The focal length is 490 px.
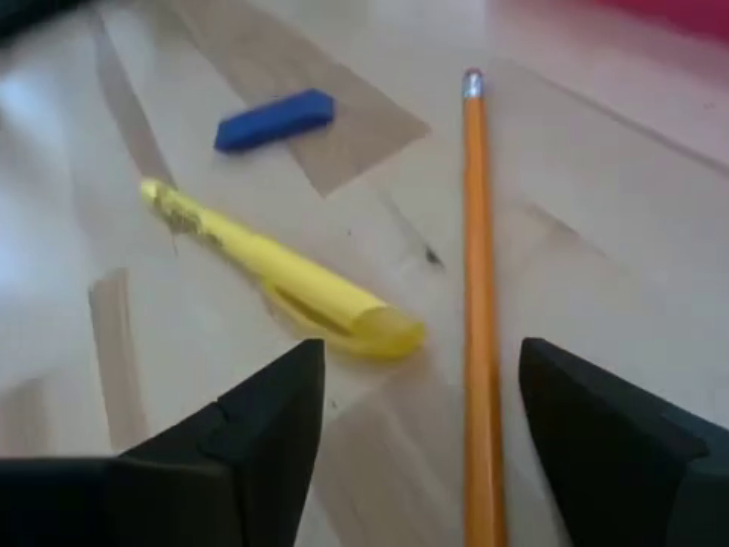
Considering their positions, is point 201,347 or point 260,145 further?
point 260,145

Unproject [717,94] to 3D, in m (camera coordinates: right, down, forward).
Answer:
(0.105, -0.053, 0.142)

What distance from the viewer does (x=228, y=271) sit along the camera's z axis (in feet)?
0.530

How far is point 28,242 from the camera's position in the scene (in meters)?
0.212

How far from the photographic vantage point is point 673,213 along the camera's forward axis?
0.123 metres

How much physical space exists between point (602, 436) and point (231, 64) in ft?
0.806

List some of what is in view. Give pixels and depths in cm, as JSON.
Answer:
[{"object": "orange pencil", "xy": [477, 289], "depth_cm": 12.4}, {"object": "yellow pen", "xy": [272, 277], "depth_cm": 14.8}]

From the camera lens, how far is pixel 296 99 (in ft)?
0.663

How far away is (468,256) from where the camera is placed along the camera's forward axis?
13.1 centimetres

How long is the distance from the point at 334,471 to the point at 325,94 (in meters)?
0.147

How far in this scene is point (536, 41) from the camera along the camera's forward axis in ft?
0.609

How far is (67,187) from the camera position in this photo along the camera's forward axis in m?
0.230

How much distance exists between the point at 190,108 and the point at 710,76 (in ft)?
0.692

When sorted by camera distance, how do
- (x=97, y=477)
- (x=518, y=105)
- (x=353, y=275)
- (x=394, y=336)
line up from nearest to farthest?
1. (x=97, y=477)
2. (x=394, y=336)
3. (x=353, y=275)
4. (x=518, y=105)

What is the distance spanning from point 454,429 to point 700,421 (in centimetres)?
5.1

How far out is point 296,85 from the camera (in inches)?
8.68

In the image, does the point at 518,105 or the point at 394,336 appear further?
the point at 518,105

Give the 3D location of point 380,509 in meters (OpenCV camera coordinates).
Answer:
(0.003, 0.050, 0.103)
